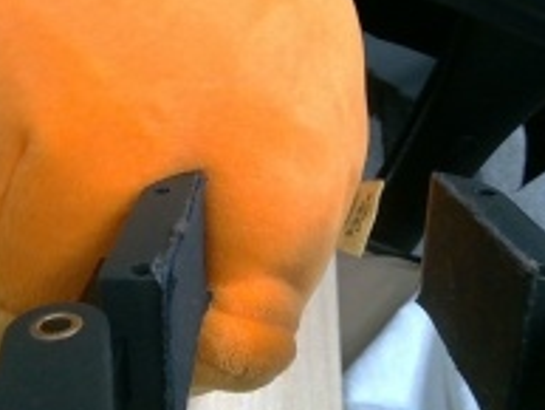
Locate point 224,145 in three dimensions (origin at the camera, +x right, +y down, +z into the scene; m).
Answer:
(-0.008, -0.010, 0.106)

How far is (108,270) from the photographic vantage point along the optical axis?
6.9cm

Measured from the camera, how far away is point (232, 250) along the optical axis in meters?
0.097

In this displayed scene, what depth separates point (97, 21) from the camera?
0.319 ft

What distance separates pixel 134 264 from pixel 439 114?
1.396 feet

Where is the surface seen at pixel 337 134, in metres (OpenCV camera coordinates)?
(0.013, -0.014, 0.120)

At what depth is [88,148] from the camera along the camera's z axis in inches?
3.73

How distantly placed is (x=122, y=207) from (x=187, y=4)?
41mm

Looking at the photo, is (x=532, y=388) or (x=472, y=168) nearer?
(x=532, y=388)

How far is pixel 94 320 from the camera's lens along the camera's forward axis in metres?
0.067

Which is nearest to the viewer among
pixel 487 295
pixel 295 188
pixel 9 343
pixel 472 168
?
pixel 9 343

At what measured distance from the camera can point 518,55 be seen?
411 mm

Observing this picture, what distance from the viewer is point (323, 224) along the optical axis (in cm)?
11.8

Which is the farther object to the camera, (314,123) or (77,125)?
(314,123)

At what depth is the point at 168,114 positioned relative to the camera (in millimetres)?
101

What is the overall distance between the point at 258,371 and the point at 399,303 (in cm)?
25.4

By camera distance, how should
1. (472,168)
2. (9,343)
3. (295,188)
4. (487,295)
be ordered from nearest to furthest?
(9,343) → (487,295) → (295,188) → (472,168)

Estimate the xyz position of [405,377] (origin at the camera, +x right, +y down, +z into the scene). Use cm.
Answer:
(6.2, 8.0, 29.1)

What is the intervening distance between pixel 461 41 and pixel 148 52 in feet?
1.155

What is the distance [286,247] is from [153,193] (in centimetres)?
3.4

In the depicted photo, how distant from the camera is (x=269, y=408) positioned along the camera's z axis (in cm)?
17.7

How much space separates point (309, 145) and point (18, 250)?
0.053 metres

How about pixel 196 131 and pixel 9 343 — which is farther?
pixel 196 131
